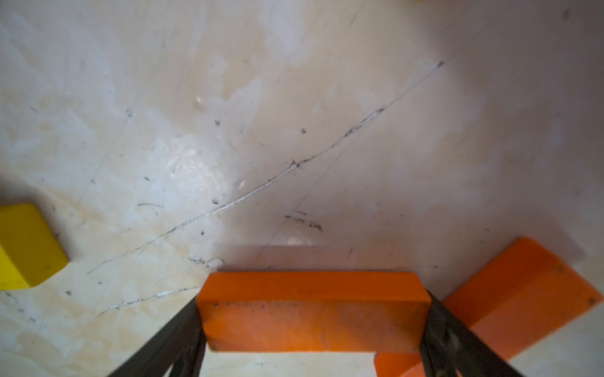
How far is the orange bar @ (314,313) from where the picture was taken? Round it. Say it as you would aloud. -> Eight centimetres
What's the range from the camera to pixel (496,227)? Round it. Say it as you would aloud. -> Nine centimetres
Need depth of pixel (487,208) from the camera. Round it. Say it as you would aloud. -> Eight centimetres
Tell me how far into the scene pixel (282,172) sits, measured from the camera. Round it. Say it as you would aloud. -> Eight centimetres
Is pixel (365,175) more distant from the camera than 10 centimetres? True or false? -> False
